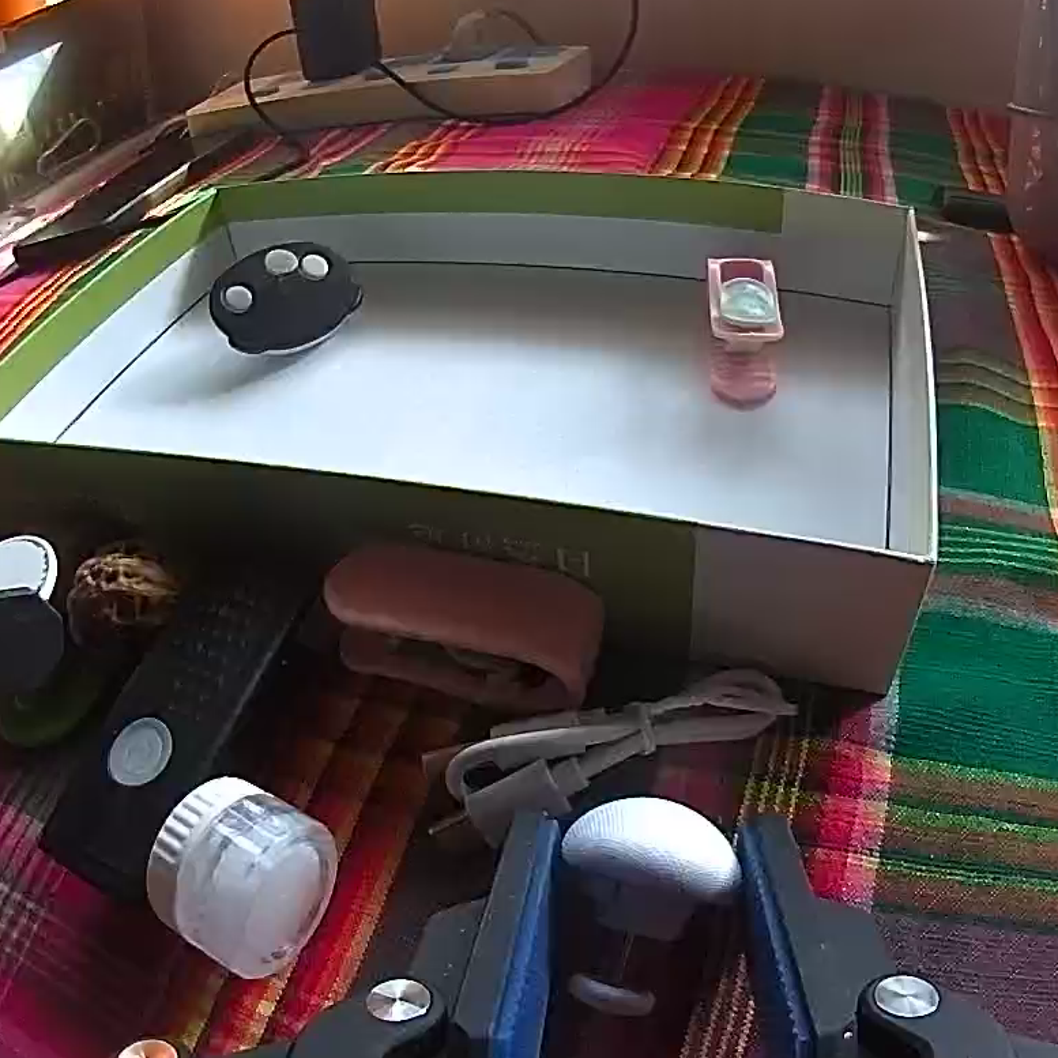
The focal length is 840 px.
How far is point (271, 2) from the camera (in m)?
0.451
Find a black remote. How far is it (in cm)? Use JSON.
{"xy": [172, 726], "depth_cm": 12.2}
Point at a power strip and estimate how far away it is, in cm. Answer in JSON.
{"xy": [520, 81], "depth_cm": 37.4}
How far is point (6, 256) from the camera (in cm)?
33.5
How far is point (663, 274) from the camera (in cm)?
24.5
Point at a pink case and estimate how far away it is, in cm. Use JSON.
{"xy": [407, 603], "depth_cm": 13.6}
